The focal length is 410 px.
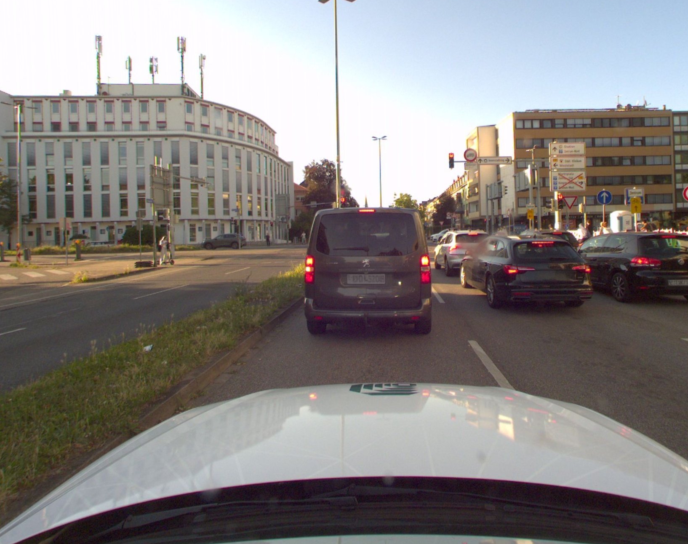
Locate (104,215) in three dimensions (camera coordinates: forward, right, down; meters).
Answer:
(59.25, -32.92, -8.01)

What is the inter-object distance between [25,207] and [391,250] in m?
69.7

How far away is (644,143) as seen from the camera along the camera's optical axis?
180 ft

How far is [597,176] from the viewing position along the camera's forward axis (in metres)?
55.6

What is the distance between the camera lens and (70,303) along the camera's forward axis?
35.9 ft

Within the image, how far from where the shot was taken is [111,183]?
58.7 metres

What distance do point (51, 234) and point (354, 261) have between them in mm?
68742

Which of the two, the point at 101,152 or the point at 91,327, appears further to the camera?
the point at 101,152

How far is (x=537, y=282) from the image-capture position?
7057 millimetres

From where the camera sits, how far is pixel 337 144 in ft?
68.9

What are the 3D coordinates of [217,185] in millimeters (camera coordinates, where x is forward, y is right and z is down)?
(61726, -18664, -12947)

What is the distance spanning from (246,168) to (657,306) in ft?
211

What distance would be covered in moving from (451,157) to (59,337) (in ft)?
62.1

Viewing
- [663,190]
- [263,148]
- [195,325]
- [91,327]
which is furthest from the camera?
[263,148]

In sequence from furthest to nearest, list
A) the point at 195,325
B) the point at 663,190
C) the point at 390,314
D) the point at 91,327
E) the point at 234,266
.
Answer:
1. the point at 663,190
2. the point at 234,266
3. the point at 91,327
4. the point at 195,325
5. the point at 390,314

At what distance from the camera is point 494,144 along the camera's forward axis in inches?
2482

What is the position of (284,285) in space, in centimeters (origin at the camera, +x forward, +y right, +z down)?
(1027, -142, 30)

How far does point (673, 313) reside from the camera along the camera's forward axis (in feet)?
22.8

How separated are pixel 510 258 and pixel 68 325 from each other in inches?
318

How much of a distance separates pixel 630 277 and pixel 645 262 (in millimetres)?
379

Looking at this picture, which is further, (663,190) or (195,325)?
(663,190)

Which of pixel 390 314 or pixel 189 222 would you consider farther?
pixel 189 222

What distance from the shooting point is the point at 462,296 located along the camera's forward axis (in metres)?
9.42
